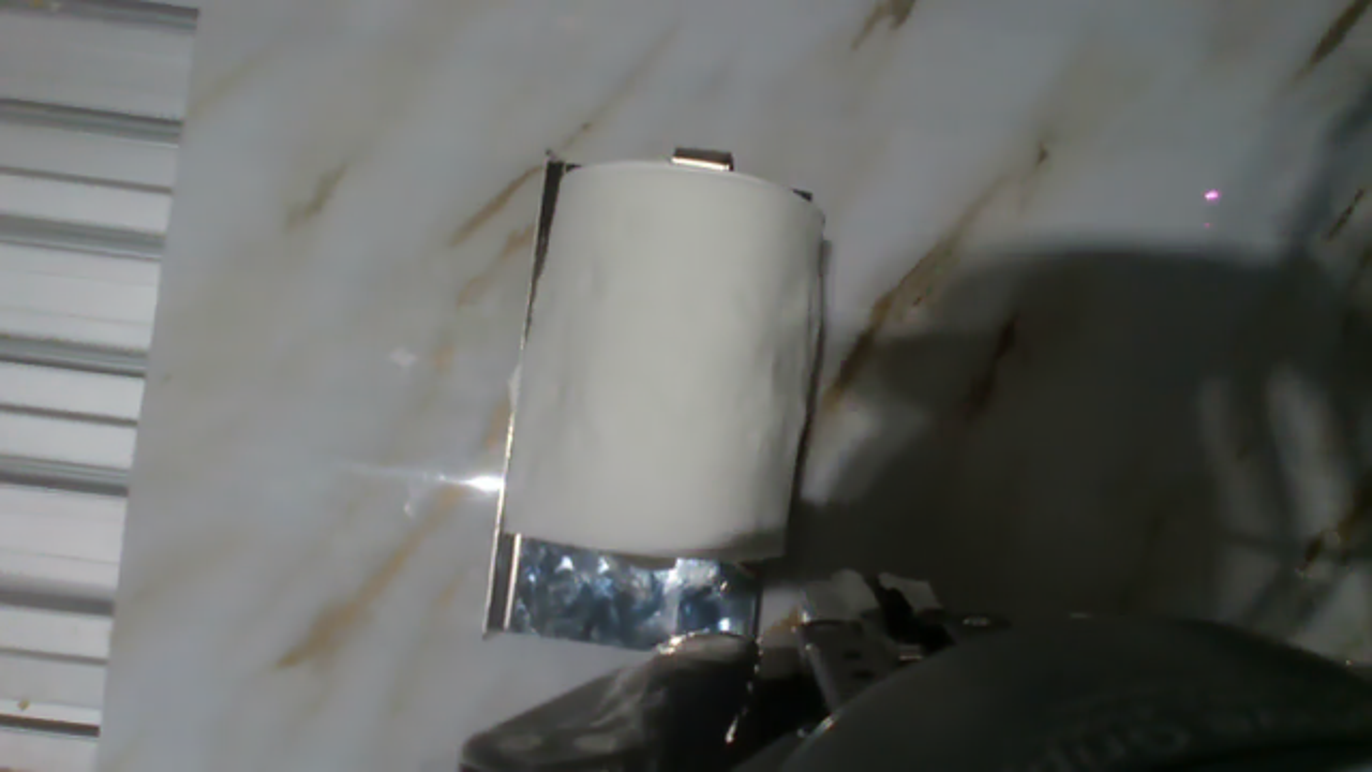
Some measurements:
[request] i wonder if the roll @ [674, 322] is wider than 20 cm
(Y/N)
[reply] N
[request] From where this photo was taken, how far away is the roll @ [674, 322]? [cm]
[reply] 26.3 cm
